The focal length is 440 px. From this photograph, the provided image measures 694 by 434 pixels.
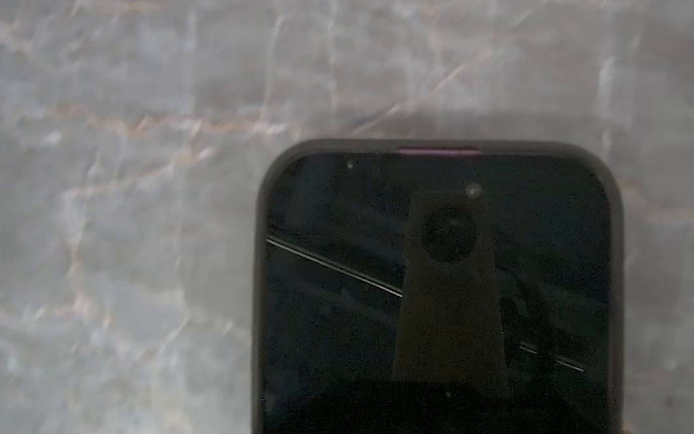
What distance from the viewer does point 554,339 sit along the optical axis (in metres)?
0.082

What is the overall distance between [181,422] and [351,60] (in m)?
0.086

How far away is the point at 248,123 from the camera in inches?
4.23

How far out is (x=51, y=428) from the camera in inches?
4.45

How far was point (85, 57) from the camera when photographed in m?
0.116

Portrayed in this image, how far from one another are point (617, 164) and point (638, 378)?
45 mm

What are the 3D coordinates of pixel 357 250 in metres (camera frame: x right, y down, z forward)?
(0.003, 0.006, 0.092)

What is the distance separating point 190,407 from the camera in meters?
0.107

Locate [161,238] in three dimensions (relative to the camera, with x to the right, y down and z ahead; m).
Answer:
(-0.040, 0.005, 0.110)

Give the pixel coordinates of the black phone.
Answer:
(437, 286)

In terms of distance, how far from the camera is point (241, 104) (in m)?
0.108

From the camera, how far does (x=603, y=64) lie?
0.092 metres

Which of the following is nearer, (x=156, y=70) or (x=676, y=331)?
(x=676, y=331)

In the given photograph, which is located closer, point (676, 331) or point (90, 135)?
point (676, 331)

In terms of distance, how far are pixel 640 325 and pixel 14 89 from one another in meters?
0.152

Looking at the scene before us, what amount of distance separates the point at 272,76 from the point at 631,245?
0.089 meters

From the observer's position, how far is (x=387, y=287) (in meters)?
0.090
